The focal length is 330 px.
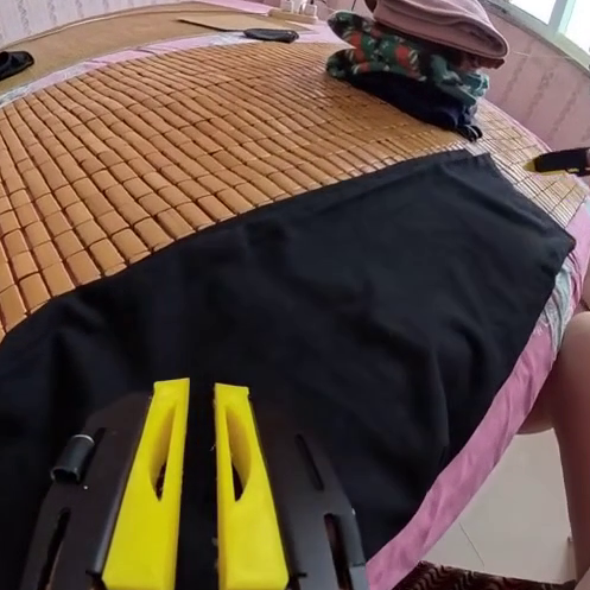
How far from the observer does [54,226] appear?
29.8 cm

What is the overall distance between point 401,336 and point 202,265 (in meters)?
0.174

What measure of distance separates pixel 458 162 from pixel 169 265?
0.525 m

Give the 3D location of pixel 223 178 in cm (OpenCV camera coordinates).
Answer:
(-7.8, -14.2, 39.4)

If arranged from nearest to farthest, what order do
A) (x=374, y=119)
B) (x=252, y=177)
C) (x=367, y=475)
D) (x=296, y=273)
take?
(x=367, y=475) < (x=296, y=273) < (x=252, y=177) < (x=374, y=119)

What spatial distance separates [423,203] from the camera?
16.34 inches

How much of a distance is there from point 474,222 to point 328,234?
9.35 inches

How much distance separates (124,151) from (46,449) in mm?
391

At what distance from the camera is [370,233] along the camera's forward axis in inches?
13.69

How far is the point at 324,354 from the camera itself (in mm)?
248

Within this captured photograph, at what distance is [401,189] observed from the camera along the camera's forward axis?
0.419m

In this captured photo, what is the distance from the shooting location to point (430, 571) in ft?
1.582

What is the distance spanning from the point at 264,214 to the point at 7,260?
0.266 m

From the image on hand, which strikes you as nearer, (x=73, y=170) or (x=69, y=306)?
(x=69, y=306)

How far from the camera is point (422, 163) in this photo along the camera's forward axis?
487mm

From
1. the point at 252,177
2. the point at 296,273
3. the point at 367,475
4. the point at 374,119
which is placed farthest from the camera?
the point at 374,119

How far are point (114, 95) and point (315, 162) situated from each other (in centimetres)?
39.6

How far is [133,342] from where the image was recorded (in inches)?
8.53

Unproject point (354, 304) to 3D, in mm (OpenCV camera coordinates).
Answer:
(50, 7, 284)

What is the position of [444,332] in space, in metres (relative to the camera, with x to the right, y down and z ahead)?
(0.136, 0.028, 0.295)

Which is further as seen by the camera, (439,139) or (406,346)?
(439,139)

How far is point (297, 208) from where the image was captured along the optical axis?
344mm

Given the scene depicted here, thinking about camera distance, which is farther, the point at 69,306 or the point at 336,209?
the point at 336,209
